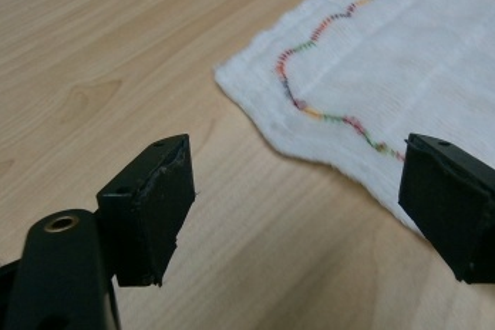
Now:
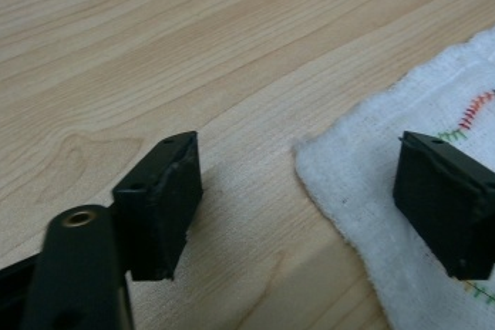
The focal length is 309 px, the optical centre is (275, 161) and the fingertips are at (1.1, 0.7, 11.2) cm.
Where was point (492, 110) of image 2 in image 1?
[332, 27]
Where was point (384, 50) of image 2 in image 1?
[268, 6]
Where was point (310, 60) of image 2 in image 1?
[219, 21]
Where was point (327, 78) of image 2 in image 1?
[231, 29]
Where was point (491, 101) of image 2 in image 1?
[331, 22]
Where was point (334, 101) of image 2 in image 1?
[237, 41]
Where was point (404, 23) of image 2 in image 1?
out of view
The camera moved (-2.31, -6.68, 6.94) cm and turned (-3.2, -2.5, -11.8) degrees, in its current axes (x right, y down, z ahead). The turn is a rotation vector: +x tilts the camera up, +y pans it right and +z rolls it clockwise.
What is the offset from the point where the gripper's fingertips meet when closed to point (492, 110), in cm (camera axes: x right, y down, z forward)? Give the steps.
Same point in image 1: (332, 27)
Lens distortion: small
Corrected for the turn = (332, 27) rotated by (3.2, 2.5, 11.8) degrees = (377, 21)
Shift in x = 377 - 492 = -115 px
Pixels from centre = 377 - 275 = 102 px
Depth = (focal length * move right - pixels from centre * move ahead) / shift = (309 * (-2.31) - 102 * 6.94) / (-115) = (-713.79 - 707.88) / (-115) = -1421.67 / (-115) = 12.4 cm
Right of the camera = (x - centre x) * depth / focal length = (492 - 275) * 12.4 / 309 = 8.7 cm
Down from the camera = (y - centre y) * depth / focal length = (110 - 161) * 12.4 / 309 = -2.0 cm
From the fingertips = (right, down, depth) - fingertips = (8.7, -2.0, 12.4) - (1.1, 0.7, 11.2) = (7.6, -2.7, 1.2) cm
If I closed now, would that point be between the fingertips? no
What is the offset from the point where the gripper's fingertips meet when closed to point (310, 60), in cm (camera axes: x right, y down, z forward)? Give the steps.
Same point in image 1: (219, 21)
Lens distortion: small
Corrected for the turn = (219, 21) rotated by (3.2, 2.5, 11.8) degrees = (264, -7)
Shift in y = -7 - 60 = -67 px
Pixels from centre = -7 - 161 = -168 px
Depth = (focal length * move down - pixels from centre * move ahead) / shift = (309 * (-6.68) - (-168) * 6.94) / (-67) = (-2064.12 - (-1165.92)) / (-67) = -898.2 / (-67) = 13.4 cm
Right of the camera = (x - centre x) * depth / focal length = (310 - 275) * 13.4 / 309 = 1.5 cm
Down from the camera = (y - centre y) * depth / focal length = (60 - 161) * 13.4 / 309 = -4.4 cm
From the fingertips = (right, down, depth) - fingertips = (1.5, -4.4, 13.4) - (1.1, 0.7, 11.2) = (0.4, -5.1, 2.2) cm
If I closed now, would that point be between the fingertips? no
